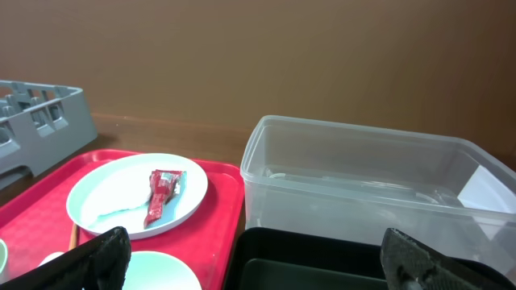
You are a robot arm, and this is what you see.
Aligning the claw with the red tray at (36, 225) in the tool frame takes 27.8 cm to the left and 15.8 cm down.
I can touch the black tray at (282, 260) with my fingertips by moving 3.0 cm to the right, 17.4 cm down and 14.5 cm forward.
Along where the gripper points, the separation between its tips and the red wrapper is 27.3 cm.
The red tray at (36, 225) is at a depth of 32.8 cm.
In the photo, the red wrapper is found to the left of the gripper.
